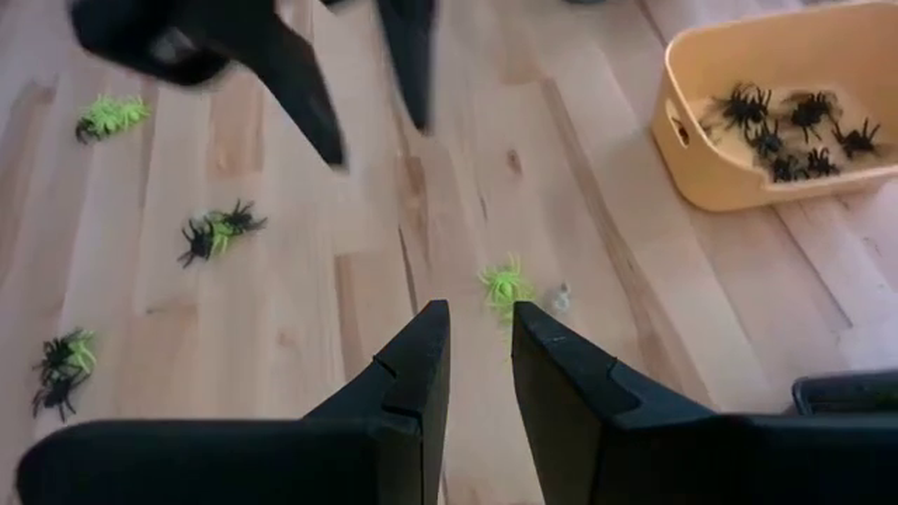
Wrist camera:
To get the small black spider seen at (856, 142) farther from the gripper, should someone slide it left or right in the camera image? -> Right
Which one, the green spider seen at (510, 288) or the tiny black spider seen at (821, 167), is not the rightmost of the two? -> The green spider
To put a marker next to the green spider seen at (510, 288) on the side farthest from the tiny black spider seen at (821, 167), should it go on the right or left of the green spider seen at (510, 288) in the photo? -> Left
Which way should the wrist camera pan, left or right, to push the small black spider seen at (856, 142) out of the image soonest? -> Left
